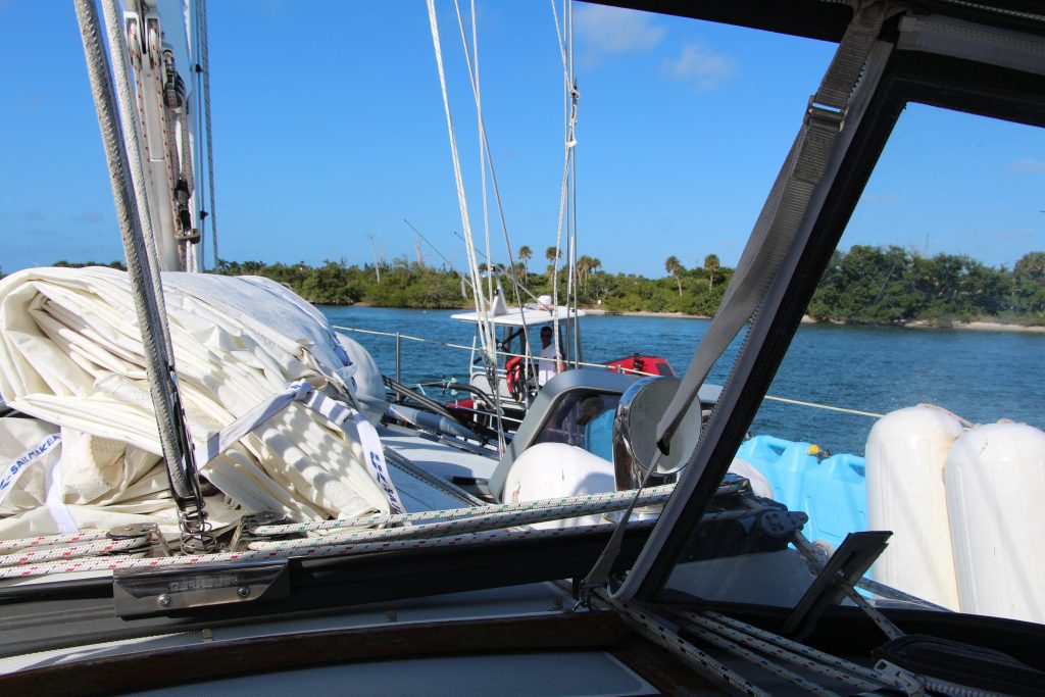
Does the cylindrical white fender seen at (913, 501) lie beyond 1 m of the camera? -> Yep.
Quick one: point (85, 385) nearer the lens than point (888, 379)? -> Nope.
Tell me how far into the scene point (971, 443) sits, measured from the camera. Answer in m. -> Around 2.82 m.
